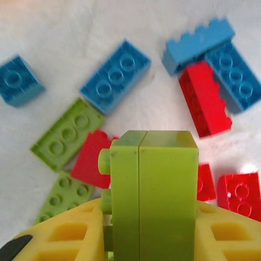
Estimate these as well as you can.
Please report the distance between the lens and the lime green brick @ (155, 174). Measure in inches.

2.7 inches

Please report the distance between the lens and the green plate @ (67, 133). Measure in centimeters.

19.1 centimeters

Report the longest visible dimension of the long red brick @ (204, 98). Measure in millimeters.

63 millimeters

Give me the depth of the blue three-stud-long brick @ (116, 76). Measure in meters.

0.191 meters

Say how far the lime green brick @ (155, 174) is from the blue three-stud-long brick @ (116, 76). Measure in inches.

5.6 inches

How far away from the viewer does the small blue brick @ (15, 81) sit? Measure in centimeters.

18.1 centimeters

